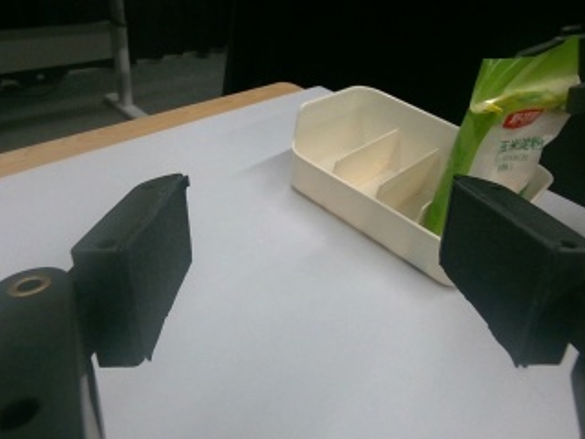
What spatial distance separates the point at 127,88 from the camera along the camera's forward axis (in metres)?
1.728

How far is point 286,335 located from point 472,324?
16.3cm

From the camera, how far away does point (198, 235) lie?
14.34 inches

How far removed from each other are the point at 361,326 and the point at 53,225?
27.3 centimetres

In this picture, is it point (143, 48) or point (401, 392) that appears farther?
point (143, 48)

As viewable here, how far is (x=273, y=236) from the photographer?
379 mm

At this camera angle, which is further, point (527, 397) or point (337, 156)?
point (337, 156)

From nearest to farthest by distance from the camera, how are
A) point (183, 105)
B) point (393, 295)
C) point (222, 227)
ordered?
1. point (393, 295)
2. point (222, 227)
3. point (183, 105)

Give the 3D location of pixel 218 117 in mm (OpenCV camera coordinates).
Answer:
(-103, -142, 551)

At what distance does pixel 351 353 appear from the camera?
293 mm

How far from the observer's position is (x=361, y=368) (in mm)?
285

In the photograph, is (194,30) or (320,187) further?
(194,30)

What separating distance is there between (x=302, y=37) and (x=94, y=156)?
1.062 meters

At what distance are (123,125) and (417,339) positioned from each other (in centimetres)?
44.5

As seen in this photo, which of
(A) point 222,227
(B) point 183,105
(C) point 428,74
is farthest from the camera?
(B) point 183,105

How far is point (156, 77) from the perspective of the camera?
7.090 feet

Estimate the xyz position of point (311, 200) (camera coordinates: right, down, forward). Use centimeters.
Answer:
(2.1, -2.1, 43.5)

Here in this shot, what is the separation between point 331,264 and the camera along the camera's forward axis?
364mm

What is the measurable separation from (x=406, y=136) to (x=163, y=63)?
2252 millimetres

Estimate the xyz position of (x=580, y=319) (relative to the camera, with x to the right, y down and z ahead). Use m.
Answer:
(0.053, 0.018, 0.073)

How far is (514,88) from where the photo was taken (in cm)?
28.9

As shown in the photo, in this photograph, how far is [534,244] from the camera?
0.247ft

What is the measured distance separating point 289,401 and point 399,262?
180 millimetres
